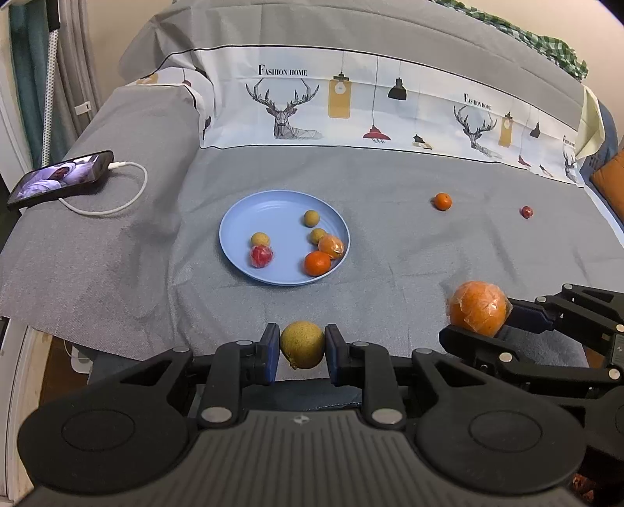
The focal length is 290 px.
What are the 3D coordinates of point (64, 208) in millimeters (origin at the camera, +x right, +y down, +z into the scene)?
(-267, -58, 237)

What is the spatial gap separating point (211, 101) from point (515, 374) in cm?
75.5

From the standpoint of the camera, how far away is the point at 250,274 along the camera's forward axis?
37.9cm

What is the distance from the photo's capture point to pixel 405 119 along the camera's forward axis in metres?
0.737

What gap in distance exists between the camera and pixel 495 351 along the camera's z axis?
12.2 centimetres

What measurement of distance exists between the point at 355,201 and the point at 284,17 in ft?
1.714

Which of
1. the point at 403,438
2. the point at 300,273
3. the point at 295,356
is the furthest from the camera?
the point at 300,273

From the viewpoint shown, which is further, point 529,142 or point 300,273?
point 529,142

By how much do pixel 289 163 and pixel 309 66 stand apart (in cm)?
30.1

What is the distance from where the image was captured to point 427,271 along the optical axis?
0.438 meters

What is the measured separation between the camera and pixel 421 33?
0.578 m

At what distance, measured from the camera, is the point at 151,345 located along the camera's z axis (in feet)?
0.862

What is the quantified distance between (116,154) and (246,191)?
10.14 inches

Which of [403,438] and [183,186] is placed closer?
[403,438]

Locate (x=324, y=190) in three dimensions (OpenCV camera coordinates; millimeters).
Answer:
(39, -136, 550)

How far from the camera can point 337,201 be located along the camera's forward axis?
53.3 cm

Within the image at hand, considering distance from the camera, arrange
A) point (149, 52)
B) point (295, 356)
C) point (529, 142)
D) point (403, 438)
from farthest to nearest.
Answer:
point (529, 142), point (149, 52), point (295, 356), point (403, 438)

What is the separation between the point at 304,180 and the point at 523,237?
0.519 meters

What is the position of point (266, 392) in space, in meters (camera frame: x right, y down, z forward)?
(-0.044, 0.154, 0.314)

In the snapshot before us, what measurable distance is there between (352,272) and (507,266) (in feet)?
1.064

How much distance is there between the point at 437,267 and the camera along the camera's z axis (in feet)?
1.460

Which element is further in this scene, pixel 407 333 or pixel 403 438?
pixel 407 333

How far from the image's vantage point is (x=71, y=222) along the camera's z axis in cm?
23.2
